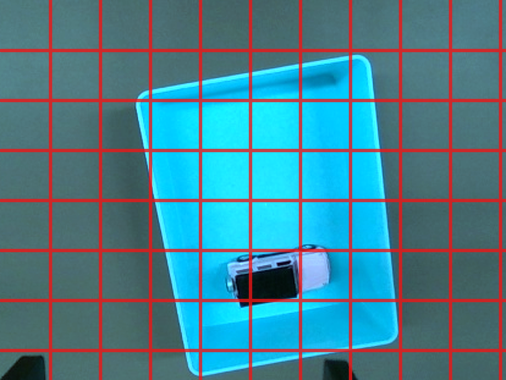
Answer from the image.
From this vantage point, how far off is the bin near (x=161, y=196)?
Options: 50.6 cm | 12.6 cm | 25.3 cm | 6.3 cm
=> 50.6 cm
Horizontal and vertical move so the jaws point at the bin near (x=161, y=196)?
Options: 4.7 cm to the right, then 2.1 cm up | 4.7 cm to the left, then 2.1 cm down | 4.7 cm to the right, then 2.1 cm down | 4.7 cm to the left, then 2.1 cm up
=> 4.7 cm to the left, then 2.1 cm up
